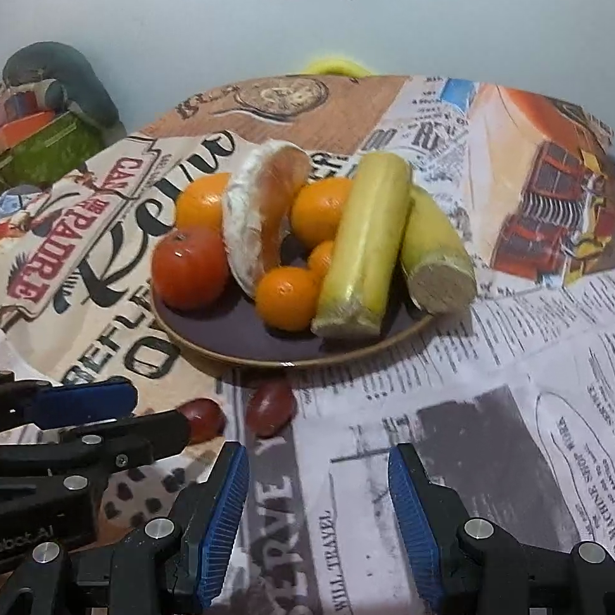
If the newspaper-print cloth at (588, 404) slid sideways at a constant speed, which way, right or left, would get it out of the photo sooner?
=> right
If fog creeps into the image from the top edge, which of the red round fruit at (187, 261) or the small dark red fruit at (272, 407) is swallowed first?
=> the red round fruit
